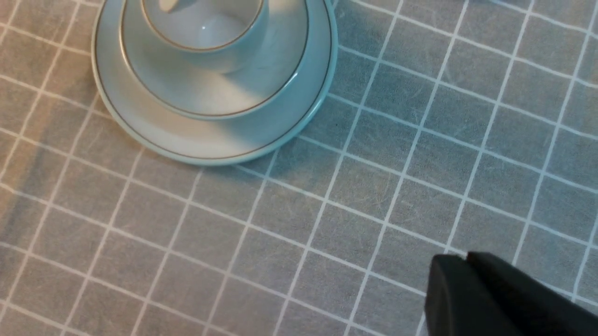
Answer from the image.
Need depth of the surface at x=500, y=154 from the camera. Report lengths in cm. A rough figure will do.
32cm

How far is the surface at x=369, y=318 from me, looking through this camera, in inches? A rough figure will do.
12in

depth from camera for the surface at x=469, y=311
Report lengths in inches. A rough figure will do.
3in

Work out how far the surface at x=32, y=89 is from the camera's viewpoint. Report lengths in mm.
331mm

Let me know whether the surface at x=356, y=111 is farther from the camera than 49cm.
No

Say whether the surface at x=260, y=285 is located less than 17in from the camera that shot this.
Yes

